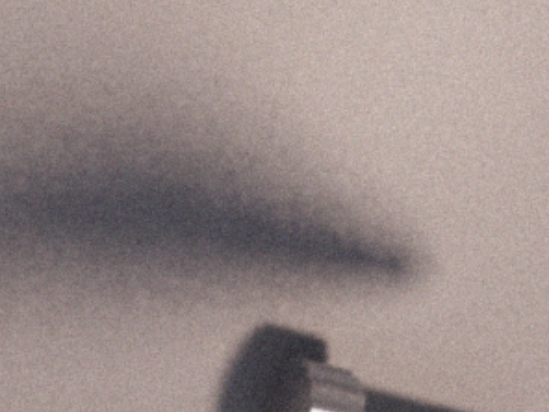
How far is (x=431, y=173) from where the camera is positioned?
139 mm

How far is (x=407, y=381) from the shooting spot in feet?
0.497

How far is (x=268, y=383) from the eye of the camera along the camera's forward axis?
0.147 meters

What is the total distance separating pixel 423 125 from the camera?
0.136 metres

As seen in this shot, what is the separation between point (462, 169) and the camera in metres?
0.139

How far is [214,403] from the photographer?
0.147 metres

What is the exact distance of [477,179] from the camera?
0.140 metres
